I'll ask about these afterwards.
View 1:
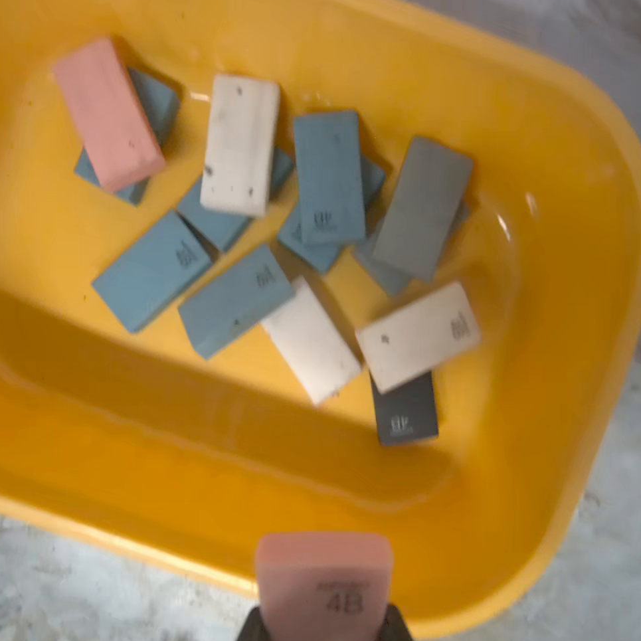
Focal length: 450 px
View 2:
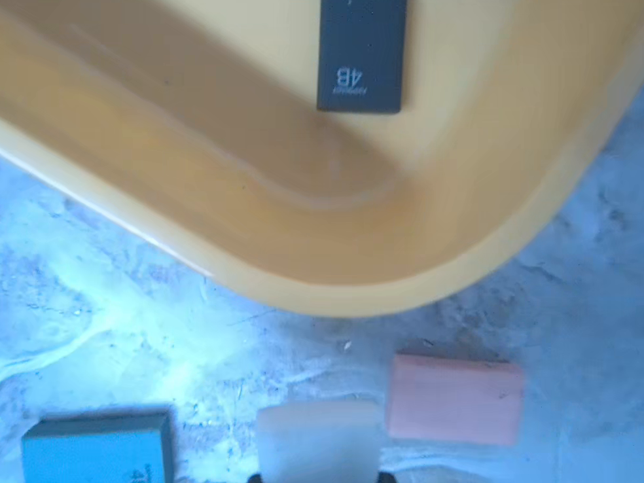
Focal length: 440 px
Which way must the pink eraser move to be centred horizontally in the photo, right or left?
left
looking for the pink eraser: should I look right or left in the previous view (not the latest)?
left
